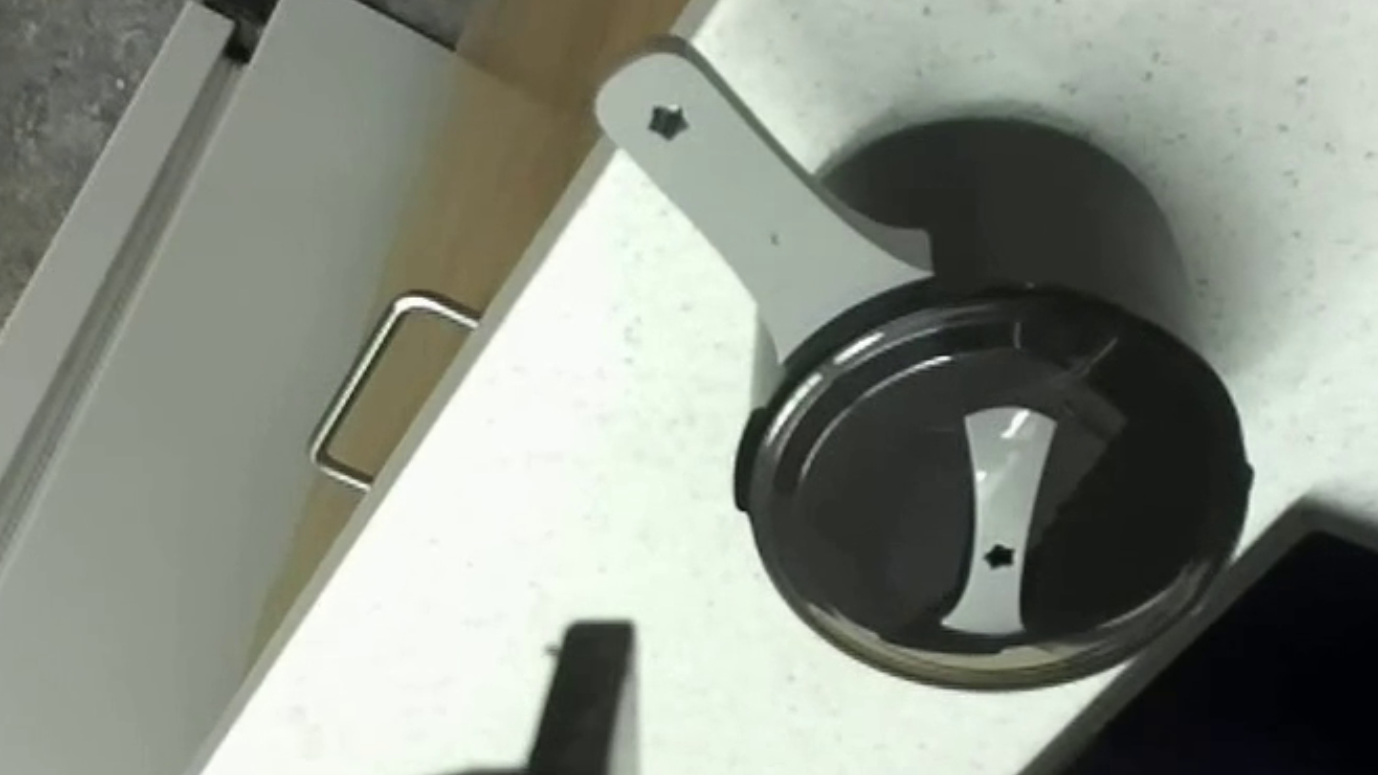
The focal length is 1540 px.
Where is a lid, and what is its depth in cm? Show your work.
Position in the image: (997, 480)
Endpoints: (740, 483), (1246, 492)
Size in the image = sqrt((1246 - 740)**2 + (492 - 483)**2) = 506 px
Real size ~ 11.4 cm
Distance = focal length * real size / size in the image = 1540 * 11.4 / 506 = 34.7 cm
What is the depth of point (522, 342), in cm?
41.8
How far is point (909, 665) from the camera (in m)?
0.382
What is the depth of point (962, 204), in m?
0.329
